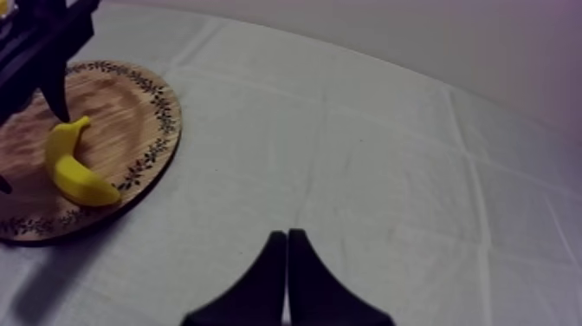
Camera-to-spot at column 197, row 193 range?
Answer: roughly 31.6 centimeters
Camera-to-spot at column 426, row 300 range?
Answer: roughly 28.4 centimeters
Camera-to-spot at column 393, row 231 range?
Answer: roughly 33.6 centimeters
